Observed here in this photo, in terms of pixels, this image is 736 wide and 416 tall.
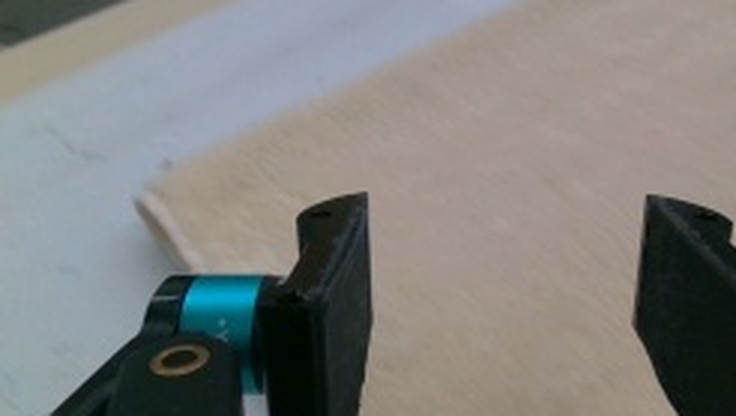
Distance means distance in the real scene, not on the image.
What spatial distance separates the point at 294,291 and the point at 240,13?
0.32 metres

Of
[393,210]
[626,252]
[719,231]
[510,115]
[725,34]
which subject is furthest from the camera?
[725,34]

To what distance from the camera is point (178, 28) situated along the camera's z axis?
1.189ft

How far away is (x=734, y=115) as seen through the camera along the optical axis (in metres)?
0.28

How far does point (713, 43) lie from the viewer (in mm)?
327

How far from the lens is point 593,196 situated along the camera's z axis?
254 mm

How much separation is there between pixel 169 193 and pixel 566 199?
0.525 feet

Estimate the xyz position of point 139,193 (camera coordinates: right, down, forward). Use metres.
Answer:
(-0.091, -0.006, 0.273)

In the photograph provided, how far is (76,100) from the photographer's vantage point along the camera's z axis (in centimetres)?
32.1

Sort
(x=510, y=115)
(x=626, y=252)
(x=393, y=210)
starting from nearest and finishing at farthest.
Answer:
1. (x=626, y=252)
2. (x=393, y=210)
3. (x=510, y=115)

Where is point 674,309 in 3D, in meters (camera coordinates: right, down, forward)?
(0.045, 0.015, 0.090)

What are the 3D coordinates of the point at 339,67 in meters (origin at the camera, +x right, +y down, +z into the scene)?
(-0.013, -0.070, 0.327)

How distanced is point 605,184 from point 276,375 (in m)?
0.21

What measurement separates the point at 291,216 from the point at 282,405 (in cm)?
18.2

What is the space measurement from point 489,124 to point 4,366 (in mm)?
204

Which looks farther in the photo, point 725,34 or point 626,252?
point 725,34

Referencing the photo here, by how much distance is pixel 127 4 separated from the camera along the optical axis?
1.297 feet

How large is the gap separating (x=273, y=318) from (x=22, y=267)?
0.685 ft

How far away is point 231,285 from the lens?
0.09 meters

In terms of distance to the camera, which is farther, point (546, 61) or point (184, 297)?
point (546, 61)

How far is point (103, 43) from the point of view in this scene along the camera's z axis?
362mm

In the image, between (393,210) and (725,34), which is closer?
(393,210)

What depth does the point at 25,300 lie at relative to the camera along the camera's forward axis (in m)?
0.24
